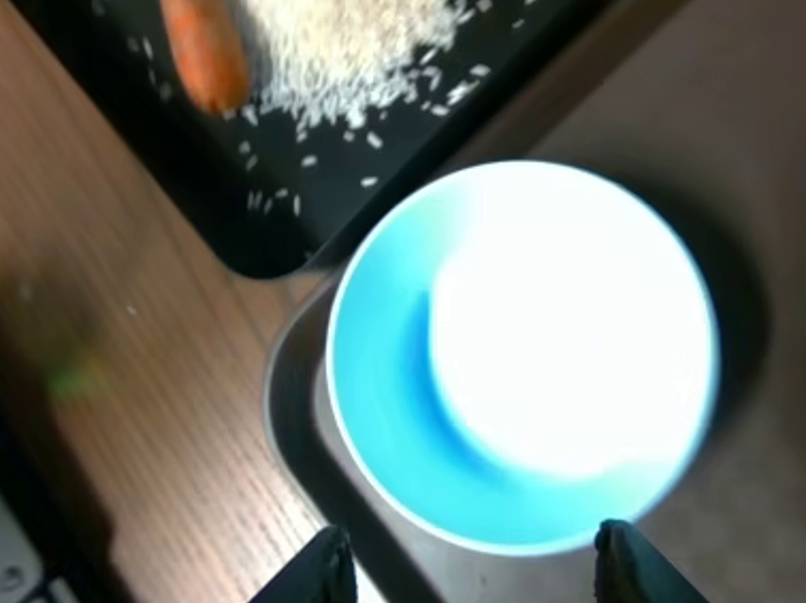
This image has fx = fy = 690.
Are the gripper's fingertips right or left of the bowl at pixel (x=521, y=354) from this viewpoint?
left
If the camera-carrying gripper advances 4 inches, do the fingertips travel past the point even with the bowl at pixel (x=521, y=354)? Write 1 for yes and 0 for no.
0
